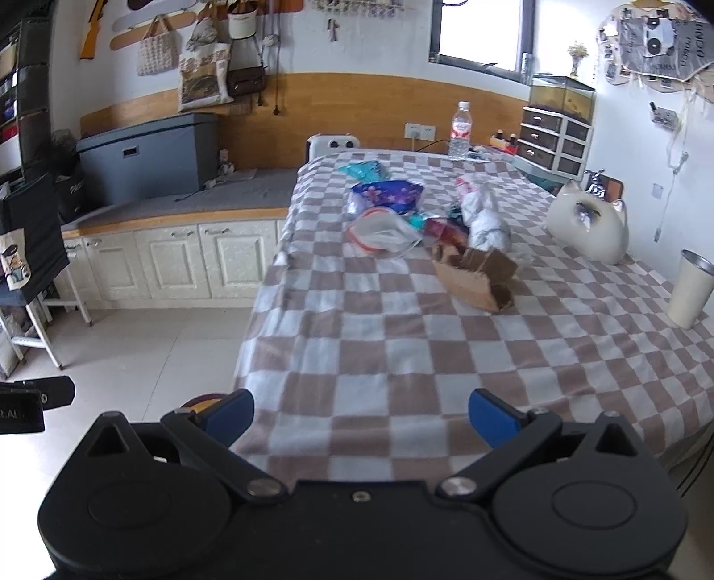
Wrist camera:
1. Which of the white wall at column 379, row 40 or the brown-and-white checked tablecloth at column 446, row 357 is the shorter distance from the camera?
The brown-and-white checked tablecloth
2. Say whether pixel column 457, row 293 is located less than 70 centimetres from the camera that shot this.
Yep
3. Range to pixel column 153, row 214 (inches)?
About 45.7 inches
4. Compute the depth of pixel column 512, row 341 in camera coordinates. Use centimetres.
About 29.2 centimetres
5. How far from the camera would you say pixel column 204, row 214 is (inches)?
About 46.4 inches
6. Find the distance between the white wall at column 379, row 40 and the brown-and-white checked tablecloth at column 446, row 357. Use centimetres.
About 175.0 centimetres
